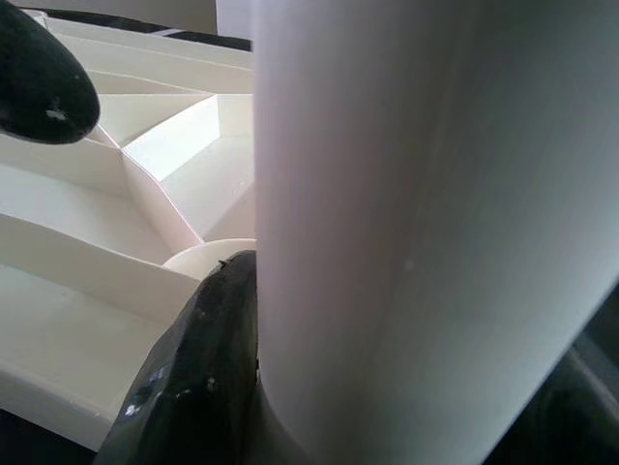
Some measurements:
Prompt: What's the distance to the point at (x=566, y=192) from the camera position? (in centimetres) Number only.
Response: 4.9

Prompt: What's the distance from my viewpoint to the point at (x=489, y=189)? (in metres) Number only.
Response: 0.048

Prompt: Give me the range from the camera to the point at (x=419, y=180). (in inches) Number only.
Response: 1.9

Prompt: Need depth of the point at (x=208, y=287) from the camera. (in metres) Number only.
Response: 0.070

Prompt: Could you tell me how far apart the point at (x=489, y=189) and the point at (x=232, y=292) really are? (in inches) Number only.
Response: 1.7

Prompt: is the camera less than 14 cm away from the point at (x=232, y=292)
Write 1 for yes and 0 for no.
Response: 1

